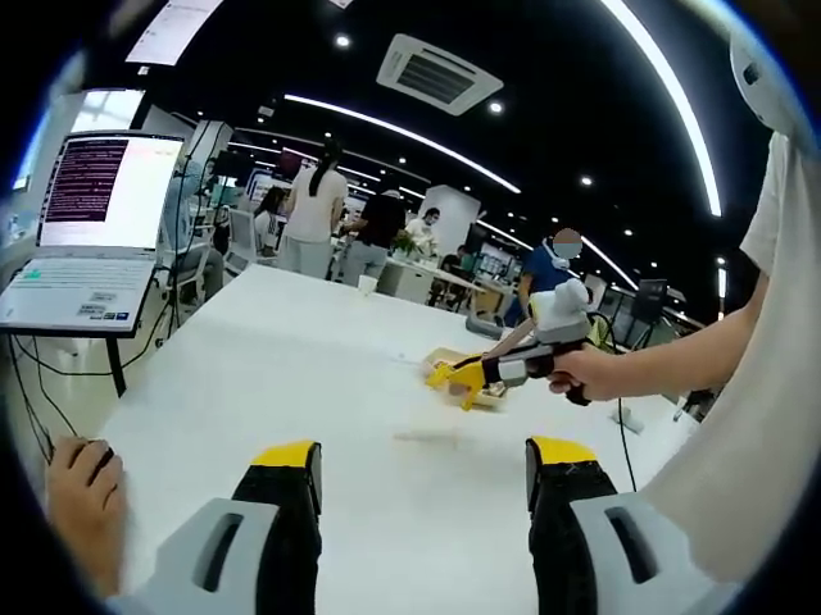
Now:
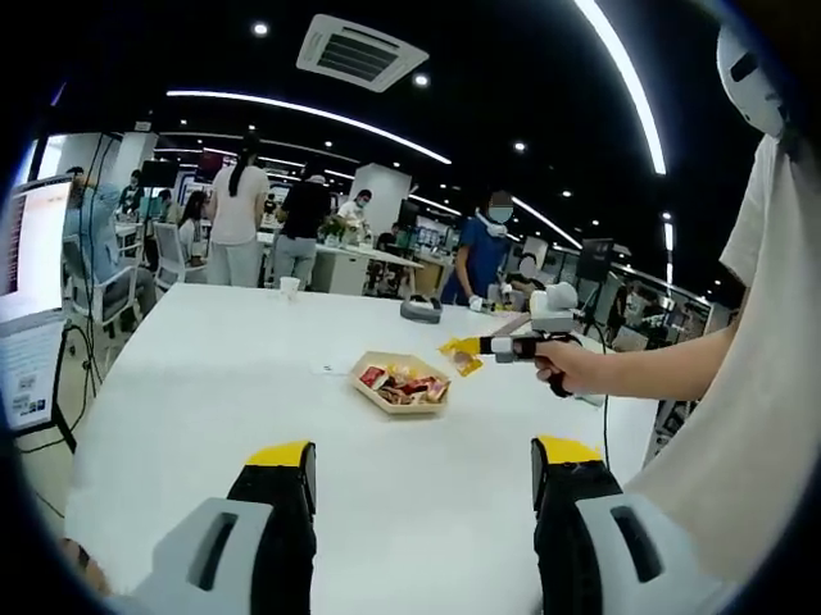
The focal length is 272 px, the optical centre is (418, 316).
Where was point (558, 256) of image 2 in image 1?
[616, 297]
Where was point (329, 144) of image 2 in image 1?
[402, 160]
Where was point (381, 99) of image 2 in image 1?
[457, 122]
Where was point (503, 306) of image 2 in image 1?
hidden
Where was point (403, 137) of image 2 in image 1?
[475, 162]
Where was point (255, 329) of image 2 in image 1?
[335, 314]
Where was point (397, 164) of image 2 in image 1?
[467, 188]
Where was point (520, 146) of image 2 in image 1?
[586, 181]
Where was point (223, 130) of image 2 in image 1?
[300, 134]
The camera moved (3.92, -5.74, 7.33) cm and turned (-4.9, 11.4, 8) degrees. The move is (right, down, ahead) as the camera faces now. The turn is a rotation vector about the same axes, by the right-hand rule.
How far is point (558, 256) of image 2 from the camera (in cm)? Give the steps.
Match in image 1: (616, 297)
Lens distortion: too large to triangulate
Estimated depth ≈ 521.4 cm
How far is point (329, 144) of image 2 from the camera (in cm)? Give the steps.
Match in image 1: (402, 160)
Lens distortion: too large to triangulate
Estimated depth ≈ 452.0 cm
